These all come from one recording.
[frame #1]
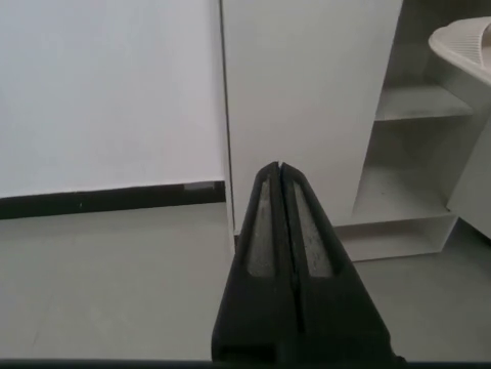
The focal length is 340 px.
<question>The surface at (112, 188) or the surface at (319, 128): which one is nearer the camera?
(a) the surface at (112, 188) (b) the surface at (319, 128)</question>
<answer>(b) the surface at (319, 128)</answer>
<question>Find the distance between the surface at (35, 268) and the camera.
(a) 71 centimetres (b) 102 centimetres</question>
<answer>(a) 71 centimetres</answer>
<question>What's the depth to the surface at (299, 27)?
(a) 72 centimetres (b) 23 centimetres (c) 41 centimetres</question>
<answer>(c) 41 centimetres</answer>
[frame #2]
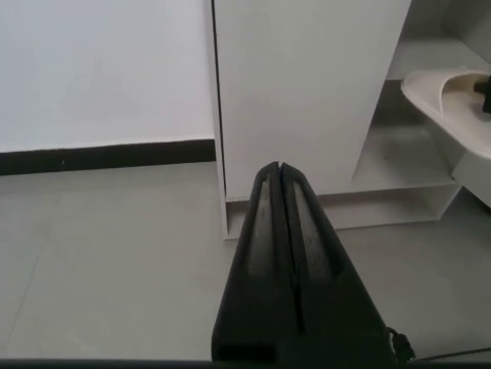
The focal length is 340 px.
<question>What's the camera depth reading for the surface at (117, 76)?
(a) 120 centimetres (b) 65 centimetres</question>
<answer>(b) 65 centimetres</answer>
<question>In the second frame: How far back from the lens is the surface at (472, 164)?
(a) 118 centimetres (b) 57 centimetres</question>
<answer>(b) 57 centimetres</answer>
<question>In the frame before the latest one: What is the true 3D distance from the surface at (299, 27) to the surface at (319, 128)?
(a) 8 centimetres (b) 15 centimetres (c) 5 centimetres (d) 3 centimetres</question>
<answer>(b) 15 centimetres</answer>
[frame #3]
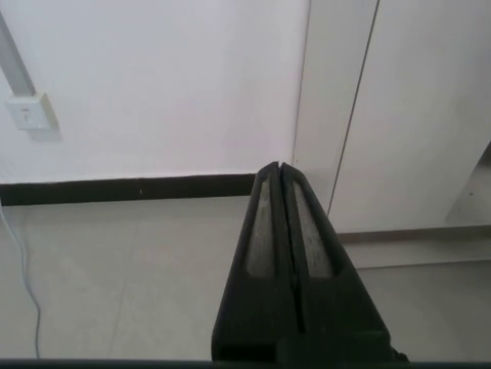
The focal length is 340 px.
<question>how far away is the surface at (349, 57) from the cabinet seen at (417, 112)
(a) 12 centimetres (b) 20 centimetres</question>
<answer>(a) 12 centimetres</answer>
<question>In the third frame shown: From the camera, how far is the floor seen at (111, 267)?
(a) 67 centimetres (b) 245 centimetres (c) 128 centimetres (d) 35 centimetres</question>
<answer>(a) 67 centimetres</answer>
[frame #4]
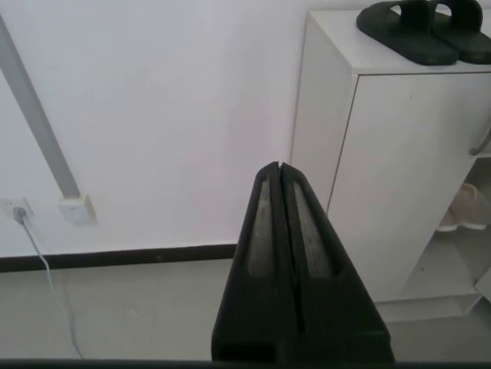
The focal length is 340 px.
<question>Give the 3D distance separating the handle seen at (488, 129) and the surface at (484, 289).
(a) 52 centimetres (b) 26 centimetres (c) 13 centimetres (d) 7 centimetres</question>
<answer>(a) 52 centimetres</answer>
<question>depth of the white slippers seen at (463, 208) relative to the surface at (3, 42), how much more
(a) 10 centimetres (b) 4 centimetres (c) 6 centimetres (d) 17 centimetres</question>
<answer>(d) 17 centimetres</answer>
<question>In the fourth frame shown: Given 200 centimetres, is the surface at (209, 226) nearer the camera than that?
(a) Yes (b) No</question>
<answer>(a) Yes</answer>
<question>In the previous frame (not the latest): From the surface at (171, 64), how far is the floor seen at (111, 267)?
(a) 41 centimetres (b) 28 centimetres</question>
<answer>(a) 41 centimetres</answer>
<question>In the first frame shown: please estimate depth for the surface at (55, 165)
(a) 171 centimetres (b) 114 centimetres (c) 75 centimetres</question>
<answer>(c) 75 centimetres</answer>
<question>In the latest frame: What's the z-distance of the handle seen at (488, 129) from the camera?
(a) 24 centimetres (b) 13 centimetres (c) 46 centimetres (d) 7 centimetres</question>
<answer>(c) 46 centimetres</answer>
